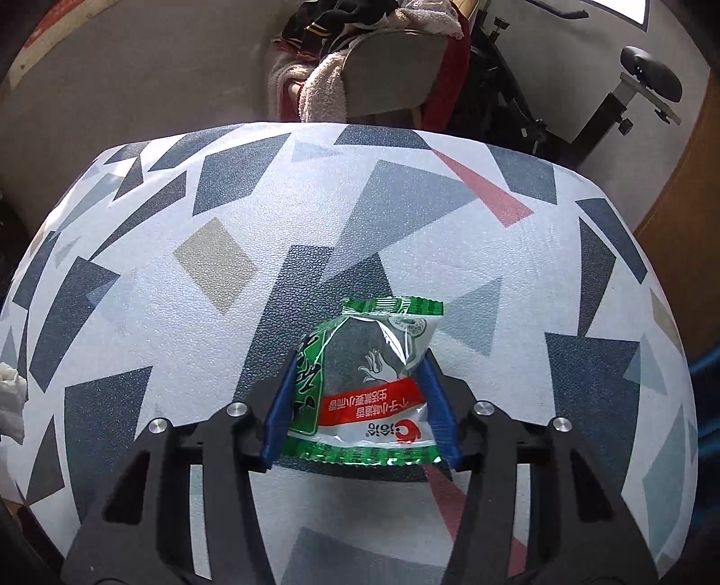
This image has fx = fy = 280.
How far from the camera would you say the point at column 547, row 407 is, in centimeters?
12.4
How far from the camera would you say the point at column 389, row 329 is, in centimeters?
11.1
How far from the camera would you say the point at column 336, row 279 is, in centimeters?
17.3
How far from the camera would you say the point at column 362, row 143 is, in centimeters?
27.8
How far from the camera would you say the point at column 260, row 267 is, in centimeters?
17.8
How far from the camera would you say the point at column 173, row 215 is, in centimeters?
21.3
